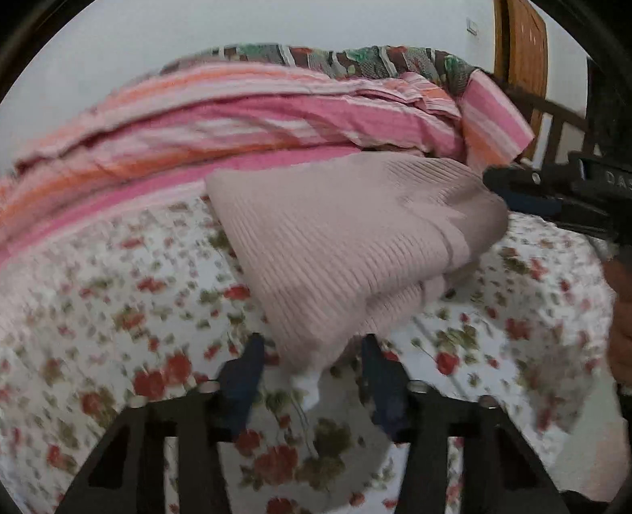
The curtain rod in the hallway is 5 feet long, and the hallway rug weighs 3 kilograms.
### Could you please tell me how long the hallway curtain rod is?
The hallway curtain rod is 5 feet long.

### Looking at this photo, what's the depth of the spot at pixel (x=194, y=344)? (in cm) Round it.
Estimated at 14 centimetres.

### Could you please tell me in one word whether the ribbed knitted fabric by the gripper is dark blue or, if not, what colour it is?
Pink

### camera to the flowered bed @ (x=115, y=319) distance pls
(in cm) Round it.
Roughly 15 centimetres.

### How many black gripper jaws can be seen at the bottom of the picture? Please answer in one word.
Two

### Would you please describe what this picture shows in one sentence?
A gripper is positioned at a ribbed knitted cloth on a bed with a floral sheet, with a striped cloth lying behind it.

